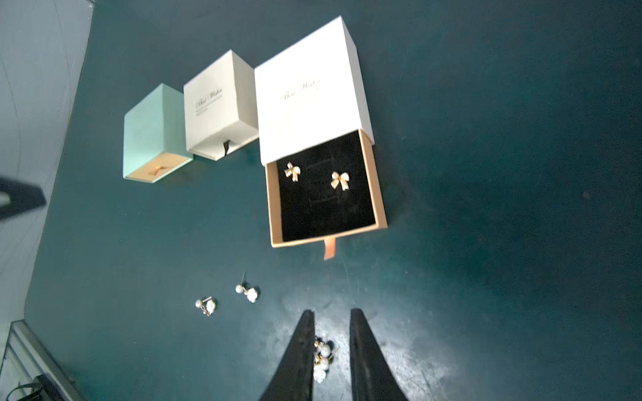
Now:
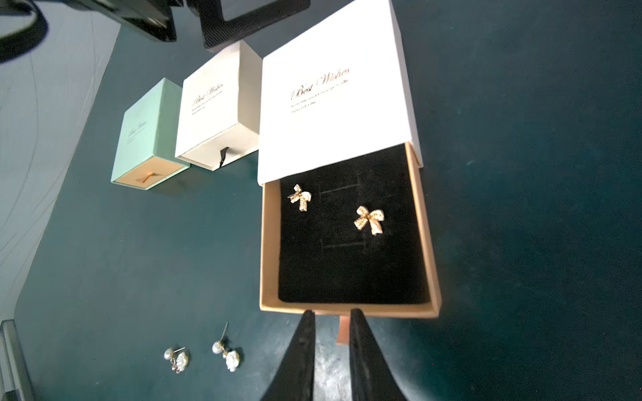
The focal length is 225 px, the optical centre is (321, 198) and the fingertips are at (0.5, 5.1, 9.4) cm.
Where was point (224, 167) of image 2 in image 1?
[227, 155]
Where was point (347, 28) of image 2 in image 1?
[317, 49]
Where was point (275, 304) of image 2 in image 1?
[281, 242]
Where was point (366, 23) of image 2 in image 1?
[330, 46]
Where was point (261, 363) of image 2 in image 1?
[274, 291]
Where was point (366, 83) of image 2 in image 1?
[332, 90]
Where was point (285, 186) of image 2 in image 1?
[280, 165]
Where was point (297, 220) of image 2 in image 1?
[291, 187]
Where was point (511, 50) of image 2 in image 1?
[427, 62]
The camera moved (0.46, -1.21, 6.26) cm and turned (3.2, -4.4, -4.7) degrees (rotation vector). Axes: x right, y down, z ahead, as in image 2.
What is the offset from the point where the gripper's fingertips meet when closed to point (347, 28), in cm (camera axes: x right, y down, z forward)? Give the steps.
Match in image 1: (317, 49)
Lens distortion: small
With the camera's turn undone = (317, 49) rotated by (-3.2, 4.4, 4.7) degrees = (345, 67)
Disparity in y = 67 − 28 = 39 px
Pixels from centre = 67 − 198 = -131 px
Depth = (focal length × move down − pixels from centre × move ahead) / disparity = (225 × (-1.21) − (-131) × 6.26) / 39 = (-272.25 − (-820.06)) / 39 = 547.81 / 39 = 14.0 cm
Right of the camera ≈ 1.6 cm
Down from the camera ≈ -9.8 cm
Offset = (right, down, depth) − fingertips = (1.6, -9.8, 14.0) − (0.5, 5.1, 9.4) = (1.1, -14.9, 4.6) cm
If I closed now, would that point be between the fingertips? no
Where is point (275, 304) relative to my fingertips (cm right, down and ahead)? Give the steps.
Match in image 1: (281, 242)
Lens distortion: small
With the camera's turn undone = (281, 242) rotated by (-3.2, 4.4, 4.7) degrees = (294, 252)
Disparity in y = 252 − 304 = -52 px
Pixels from centre = 252 − 198 = 54 px
Depth = (focal length × move down − pixels from centre × move ahead) / disparity = (225 × (-1.21) − 54 × 6.26) / (-52) = (-272.25 − 338.04) / (-52) = -610.29 / (-52) = 11.7 cm
Right of the camera ≈ -2.4 cm
Down from the camera ≈ 5.1 cm
Offset = (right, down, depth) − fingertips = (-2.4, 5.1, 11.7) − (0.5, 5.1, 9.4) = (-2.9, 0.0, 2.3) cm
If I closed now, would that point be between the fingertips? no
